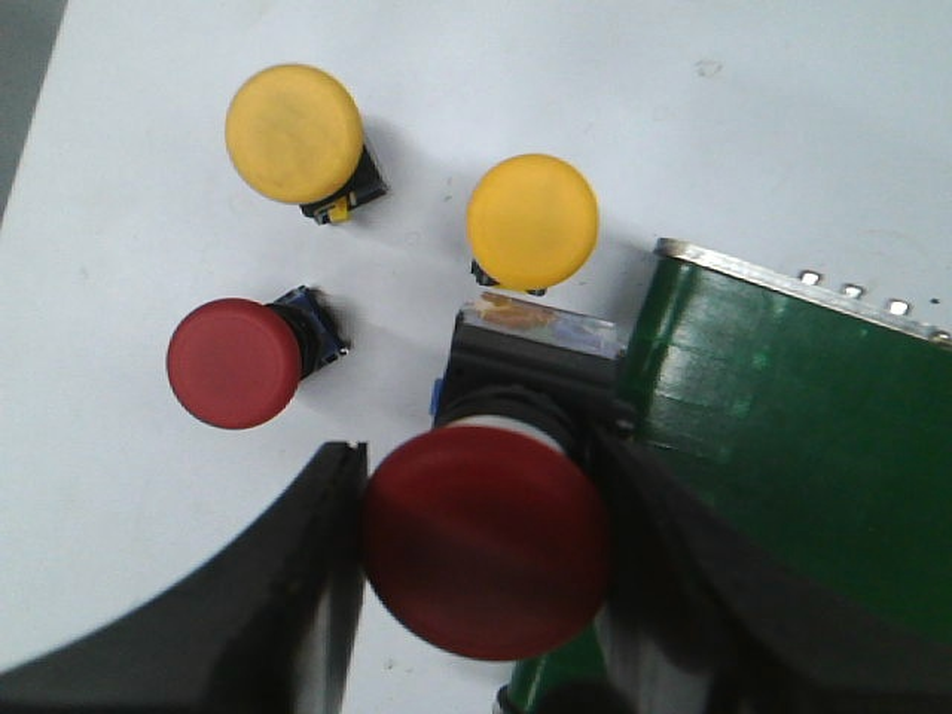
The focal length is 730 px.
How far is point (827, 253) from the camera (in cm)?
28.4
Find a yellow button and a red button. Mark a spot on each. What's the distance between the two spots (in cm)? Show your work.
Yellow button: at (292, 125), depth: about 20.6 cm
Red button: at (232, 360), depth: about 21.3 cm
Gap across the image: about 6.9 cm
Depth gap = 21.3 - 20.6 = 0.7 cm
Straight-line distance = sqrt(gap across the image^2 + depth gap^2) = sqrt(6.9^2 + 0.7^2) = 6.9 cm
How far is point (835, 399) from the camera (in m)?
0.22
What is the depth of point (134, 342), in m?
0.29
